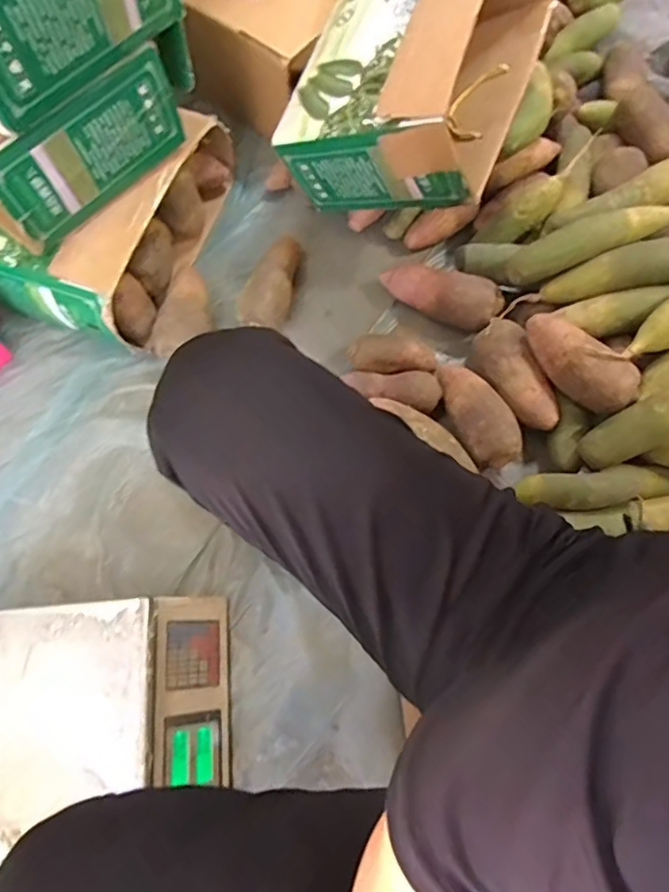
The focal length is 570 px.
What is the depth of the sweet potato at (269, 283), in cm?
86.6
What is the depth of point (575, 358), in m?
0.709
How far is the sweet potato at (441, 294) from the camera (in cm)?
84.9
